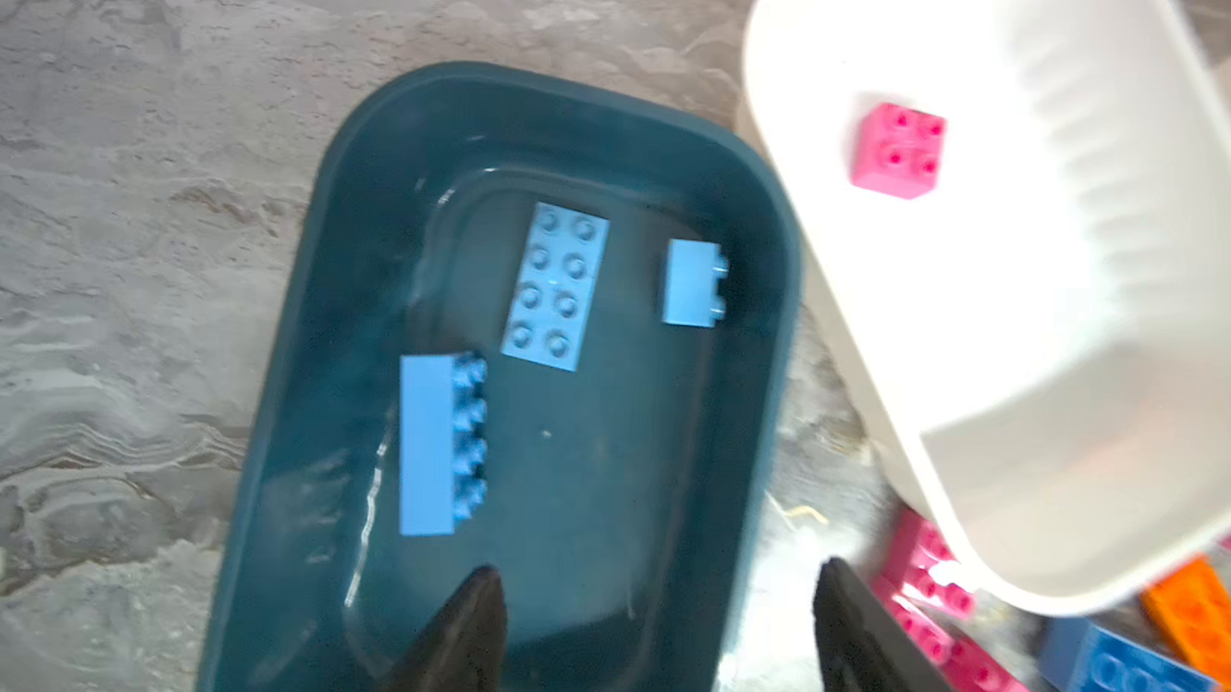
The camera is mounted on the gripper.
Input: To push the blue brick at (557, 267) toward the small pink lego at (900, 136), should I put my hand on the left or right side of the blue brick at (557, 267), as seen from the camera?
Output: left
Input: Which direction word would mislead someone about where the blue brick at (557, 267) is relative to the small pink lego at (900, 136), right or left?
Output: right
